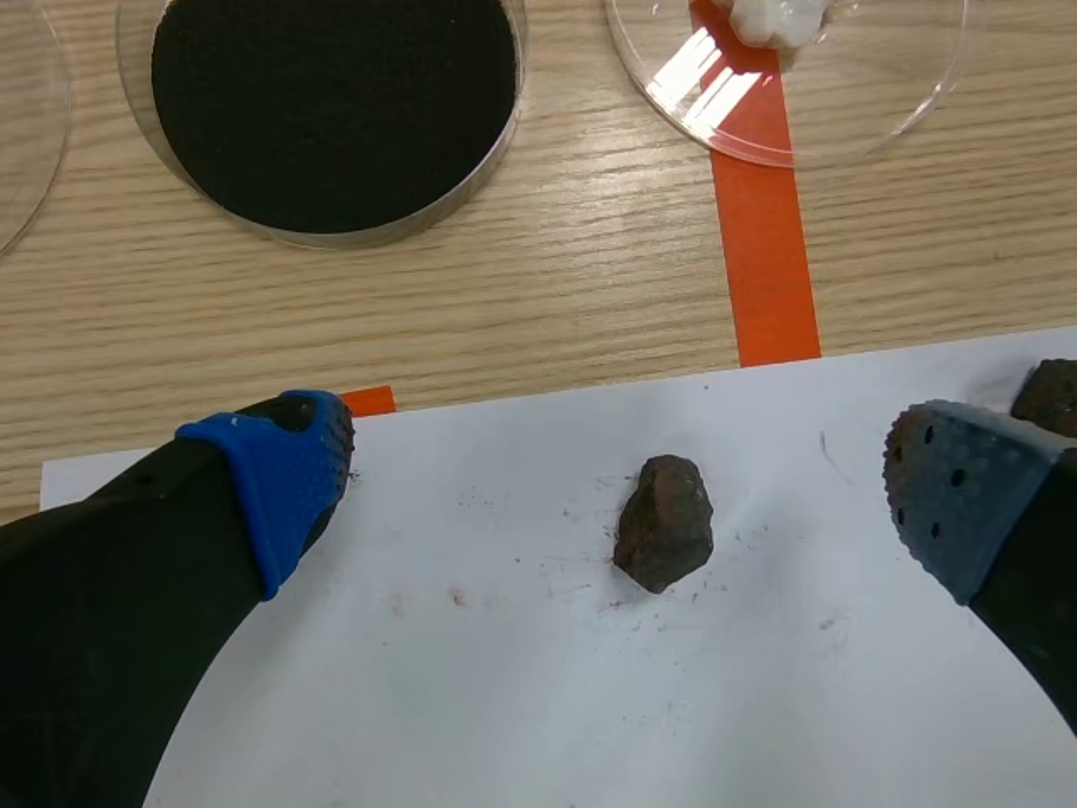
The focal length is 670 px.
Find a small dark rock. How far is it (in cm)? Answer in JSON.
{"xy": [662, 524], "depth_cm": 13.5}
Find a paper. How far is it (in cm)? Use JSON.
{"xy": [504, 675], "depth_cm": 15.3}
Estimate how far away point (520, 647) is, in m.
0.154
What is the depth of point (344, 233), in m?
0.150
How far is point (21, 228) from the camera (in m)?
0.151
